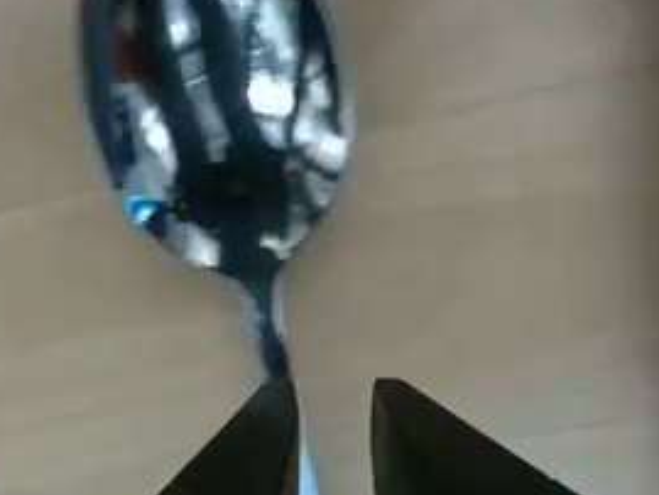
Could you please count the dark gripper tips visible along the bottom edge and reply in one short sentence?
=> There are two dark gripper tips.
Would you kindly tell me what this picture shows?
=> A shiny metal spoon lies on a pale, wood-like surface, with the dark tips of a gripper at the bottom edge.
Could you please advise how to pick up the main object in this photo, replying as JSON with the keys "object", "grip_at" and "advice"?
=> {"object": "spoon", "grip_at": "handle", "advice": "Close gently across the narrow handle and lift slowly, as the smooth metal may slip or rotate."}
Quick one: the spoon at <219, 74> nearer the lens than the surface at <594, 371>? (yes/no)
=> Yes.
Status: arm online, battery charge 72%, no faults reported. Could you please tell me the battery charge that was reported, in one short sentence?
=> The reported battery charge is 72%.
